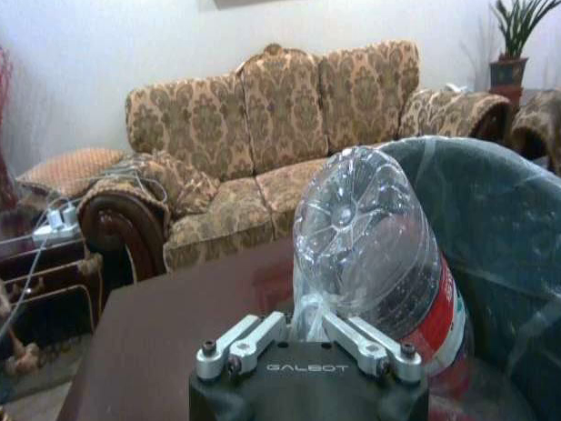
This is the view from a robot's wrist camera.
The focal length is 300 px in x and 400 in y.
From the lens, the bottle near (375, 239) is about 0.18 m away.
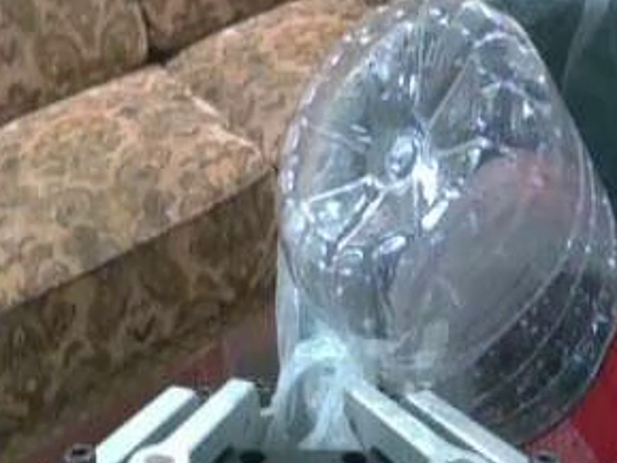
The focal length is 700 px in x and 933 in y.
From the lens, the point at (13, 357) is about 1.02 m away.
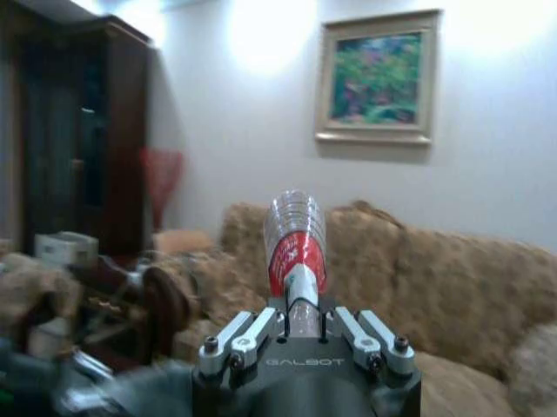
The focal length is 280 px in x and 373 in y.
From the lens, the tall dark wooden cabinet near (83, 130) is about 2.66 m away.
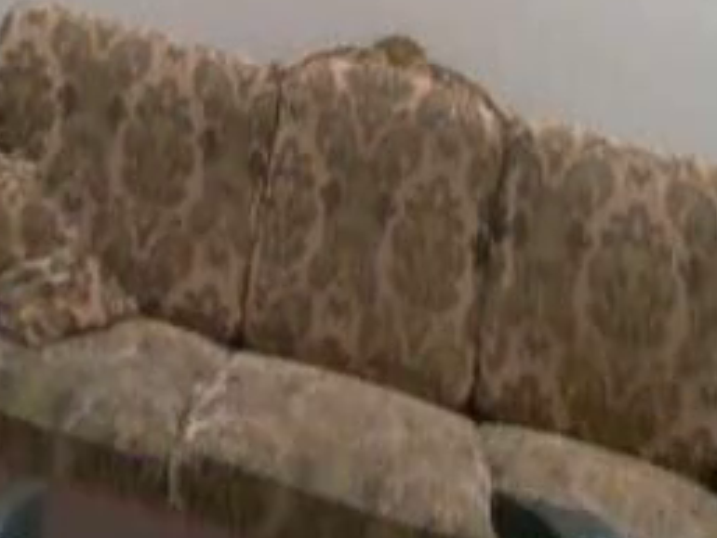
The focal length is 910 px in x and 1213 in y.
From the lens, the point at (704, 20) is about 2.38 m away.
